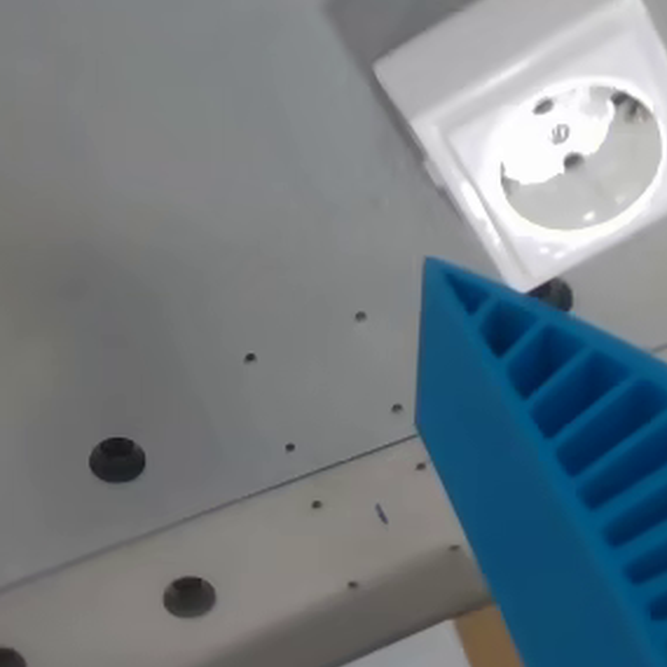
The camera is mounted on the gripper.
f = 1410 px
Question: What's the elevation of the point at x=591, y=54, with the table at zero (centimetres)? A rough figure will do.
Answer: roughly 5 cm

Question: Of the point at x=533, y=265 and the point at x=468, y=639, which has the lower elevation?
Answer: the point at x=468, y=639

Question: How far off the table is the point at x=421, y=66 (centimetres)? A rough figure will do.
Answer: roughly 2 cm

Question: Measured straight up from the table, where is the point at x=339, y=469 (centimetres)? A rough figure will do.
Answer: roughly 0 cm

